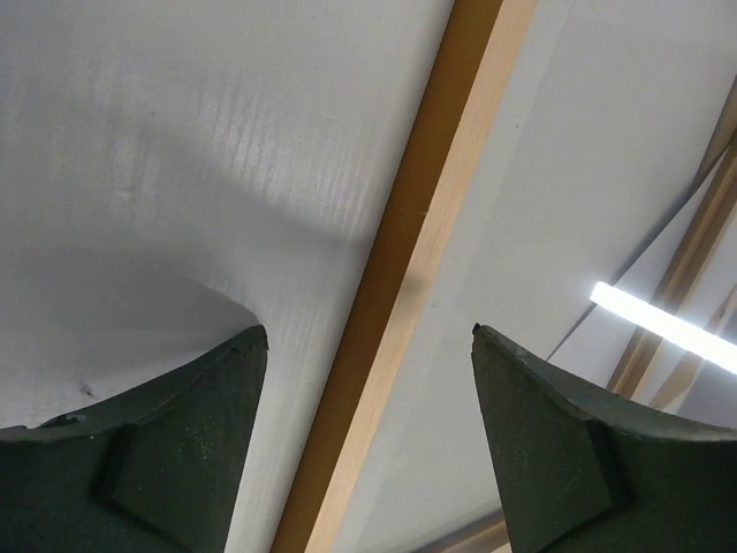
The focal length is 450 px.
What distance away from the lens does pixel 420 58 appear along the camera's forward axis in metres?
0.14

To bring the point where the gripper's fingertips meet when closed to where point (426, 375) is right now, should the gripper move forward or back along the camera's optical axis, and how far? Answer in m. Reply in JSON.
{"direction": "forward", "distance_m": 0.063}

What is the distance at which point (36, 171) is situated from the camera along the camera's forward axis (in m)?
0.10

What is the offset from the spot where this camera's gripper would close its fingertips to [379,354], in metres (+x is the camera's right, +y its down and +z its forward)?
(0.004, 0.008, 0.015)

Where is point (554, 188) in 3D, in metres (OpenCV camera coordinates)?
(0.088, -0.046, 0.216)

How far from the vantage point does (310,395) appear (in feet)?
0.56

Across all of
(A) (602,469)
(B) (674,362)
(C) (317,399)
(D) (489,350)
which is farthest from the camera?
(B) (674,362)

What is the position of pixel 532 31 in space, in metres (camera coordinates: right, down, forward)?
(0.059, -0.093, 0.166)

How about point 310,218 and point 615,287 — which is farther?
point 615,287

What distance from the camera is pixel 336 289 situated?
0.16 m

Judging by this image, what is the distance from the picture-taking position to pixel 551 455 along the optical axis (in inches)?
3.34

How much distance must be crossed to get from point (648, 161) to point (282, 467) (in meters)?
0.26

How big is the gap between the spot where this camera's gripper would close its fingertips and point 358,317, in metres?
0.02

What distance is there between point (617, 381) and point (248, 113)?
1.257 ft

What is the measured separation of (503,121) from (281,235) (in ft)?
0.33

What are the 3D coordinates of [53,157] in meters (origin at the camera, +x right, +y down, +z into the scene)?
(-0.068, -0.027, 0.095)

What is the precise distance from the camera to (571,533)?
0.252ft

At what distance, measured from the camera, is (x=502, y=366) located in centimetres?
11.6

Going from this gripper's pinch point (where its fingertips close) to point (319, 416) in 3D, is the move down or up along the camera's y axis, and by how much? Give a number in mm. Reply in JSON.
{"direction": "down", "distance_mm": 34}

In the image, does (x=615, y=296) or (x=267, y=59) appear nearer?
(x=267, y=59)

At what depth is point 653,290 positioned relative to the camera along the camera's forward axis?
0.35 m

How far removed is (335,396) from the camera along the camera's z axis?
6.77 inches

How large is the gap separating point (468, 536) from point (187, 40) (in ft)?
1.12

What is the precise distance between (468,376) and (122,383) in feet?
0.54

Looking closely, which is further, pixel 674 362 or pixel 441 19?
pixel 674 362

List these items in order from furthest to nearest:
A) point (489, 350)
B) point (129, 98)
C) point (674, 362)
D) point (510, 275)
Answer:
1. point (674, 362)
2. point (510, 275)
3. point (489, 350)
4. point (129, 98)

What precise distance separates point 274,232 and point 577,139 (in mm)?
157
